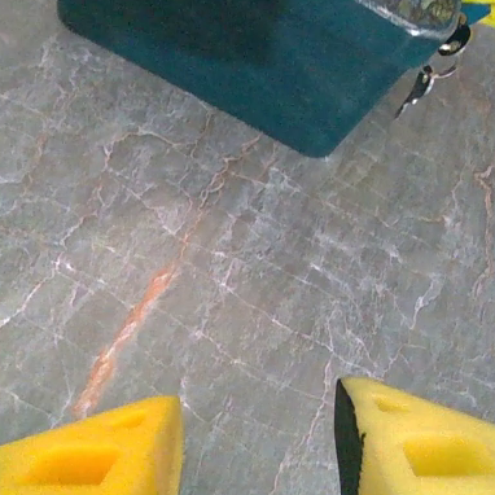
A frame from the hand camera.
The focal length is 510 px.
### which way to nudge the arm for the key at column 416, row 91, left or right
Right, I think.

### What's the planar correction from the current tool axis to the box at column 233, row 22?
0.8 centimeters to the left and 5.7 centimeters up should do it.

### Does the hand have to go higher or lower in its camera image to point at the key at column 416, row 91?
Shift up, then it points at the key at column 416, row 91.

### how far forward along the gripper's axis is the box at column 233, row 22 relative to the finger tips
10.3 centimeters from the fingertips.

